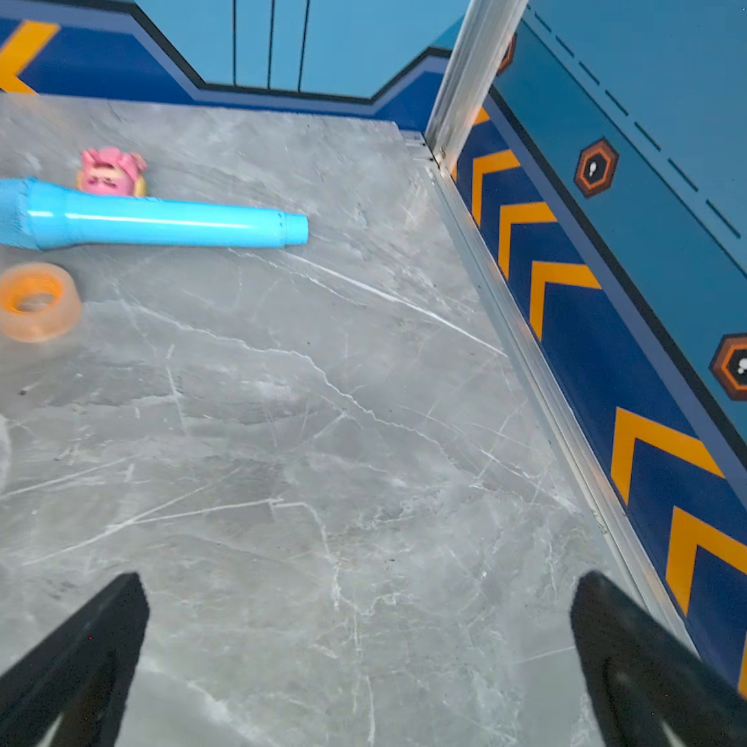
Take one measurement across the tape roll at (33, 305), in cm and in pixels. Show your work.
Actual size ≈ 5.3 cm
Opposite edges: (20, 265), (45, 340)
Size in pixels = √((45 - 20)² + (340 - 265)²) = 79 px
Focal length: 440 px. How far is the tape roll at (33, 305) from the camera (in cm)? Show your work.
Distance = focal length × actual size / size in pixels = 440 × 5.3 / 79 = 29.5 cm
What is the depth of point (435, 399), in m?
0.345
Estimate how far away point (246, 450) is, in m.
0.289
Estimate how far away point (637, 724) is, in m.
0.078
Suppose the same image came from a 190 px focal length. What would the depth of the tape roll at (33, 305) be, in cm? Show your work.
Distance = focal length × actual size / size in pixels = 190 × 5.3 / 79 = 12.7 cm
